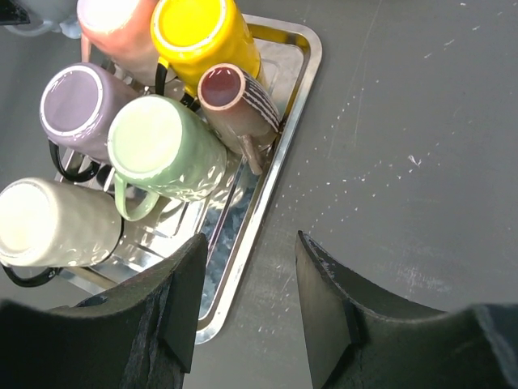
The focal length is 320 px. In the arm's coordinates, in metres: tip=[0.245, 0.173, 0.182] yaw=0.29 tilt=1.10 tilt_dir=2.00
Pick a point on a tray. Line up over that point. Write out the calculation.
Tray: at (229, 216)
Spot straight below the gripper: (296, 253)
Gap right in the image: about -0.068 m
Gap up in the image: about 0.037 m
Image right, in the arm's axes = (cos(yaw), sin(yaw)) = (cos(0.29), sin(0.29)) = (0.958, 0.286)
Image up, in the arm's axes = (-sin(yaw), cos(yaw)) = (-0.286, 0.958)
Move = gap right * image right + gap up * image up = -0.068 * (0.958, 0.286) + 0.037 * (-0.286, 0.958) = (-0.076, 0.016) m
Target = tip + move = (0.245, 0.173) + (-0.076, 0.016) = (0.169, 0.189) m
Distance to move = sqrt((-0.076)^2 + 0.016^2) = 0.078 m
Lined up before moving (within 0.02 m)? 0.078 >= 0.02, so no
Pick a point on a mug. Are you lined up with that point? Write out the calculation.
Mug: at (164, 151)
Spot straight below the gripper: (296, 253)
Gap right in the image: about -0.095 m
Gap up in the image: about 0.078 m
Image right, in the arm's axes = (cos(yaw), sin(yaw)) = (cos(0.29), sin(0.29)) = (0.958, 0.286)
Image up, in the arm's axes = (-sin(yaw), cos(yaw)) = (-0.286, 0.958)
Move = gap right * image right + gap up * image up = -0.095 * (0.958, 0.286) + 0.078 * (-0.286, 0.958) = (-0.113, 0.048) m
Target = tip + move = (0.245, 0.173) + (-0.113, 0.048) = (0.132, 0.221) m
Distance to move = sqrt((-0.113)^2 + 0.048^2) = 0.123 m
Lined up (within 0.02 m)? 0.123 >= 0.02, so no
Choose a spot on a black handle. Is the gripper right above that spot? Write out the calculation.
Black handle: at (35, 281)
Spot straight below the gripper: (296, 253)
Gap right in the image: about -0.281 m
Gap up in the image: about -0.032 m
Image right, in the arm's axes = (cos(yaw), sin(yaw)) = (cos(0.29), sin(0.29)) = (0.958, 0.286)
Image up, in the arm's axes = (-sin(yaw), cos(yaw)) = (-0.286, 0.958)
Move = gap right * image right + gap up * image up = -0.281 * (0.958, 0.286) + (-0.032) * (-0.286, 0.958) = (-0.260, -0.111) m
Target = tip + move = (0.245, 0.173) + (-0.260, -0.111) = (-0.015, 0.062) m
Distance to move = sqrt((-0.260)^2 + (-0.111)^2) = 0.283 m
Lined up (within 0.02 m)? 0.283 >= 0.02, so no
